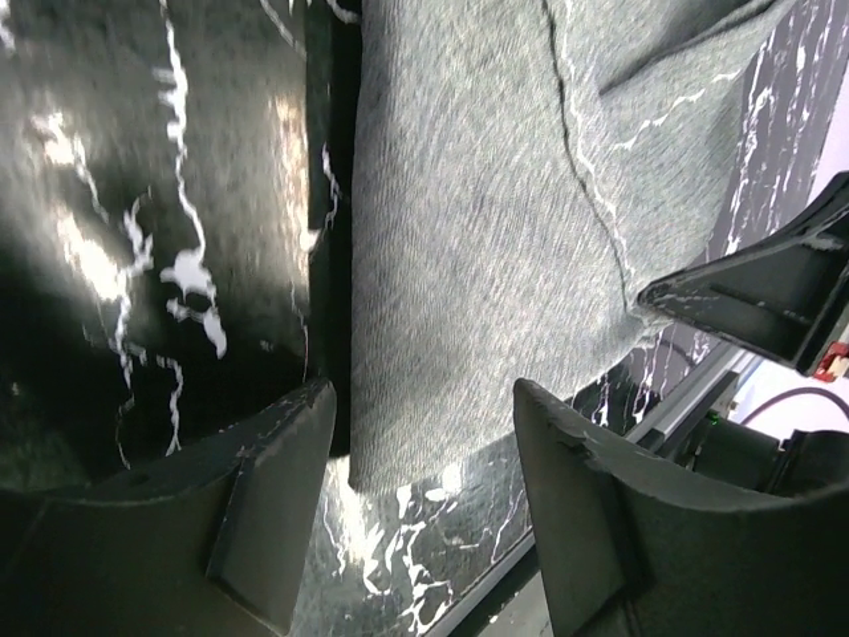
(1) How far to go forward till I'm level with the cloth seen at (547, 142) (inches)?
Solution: 3.2
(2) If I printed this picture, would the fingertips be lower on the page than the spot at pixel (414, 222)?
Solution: yes
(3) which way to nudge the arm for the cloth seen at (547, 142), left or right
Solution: right
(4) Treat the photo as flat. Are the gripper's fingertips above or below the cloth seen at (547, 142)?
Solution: below
